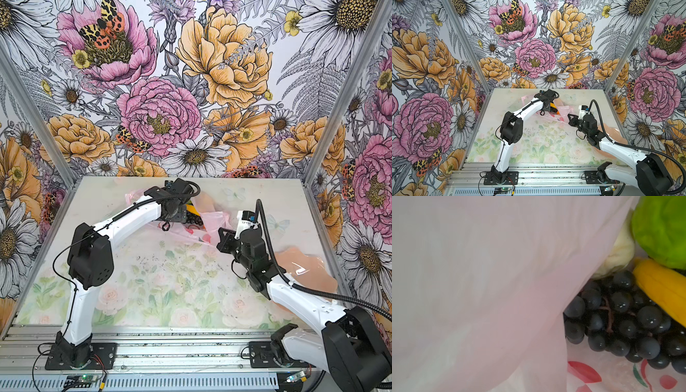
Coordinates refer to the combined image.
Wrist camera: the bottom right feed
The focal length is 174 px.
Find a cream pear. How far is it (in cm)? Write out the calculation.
Location: (619, 251)
Edge pixels: (613, 245), (632, 256)
Apparent size = √((632 - 613)² + (256 - 245)²) = 22 px
Physical size ≈ 1.9 cm
Depth = focal length · physical size / apparent size = 174 · 1.9 / 22 = 15.0 cm
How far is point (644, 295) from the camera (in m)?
0.142
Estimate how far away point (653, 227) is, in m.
0.113
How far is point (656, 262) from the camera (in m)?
0.131
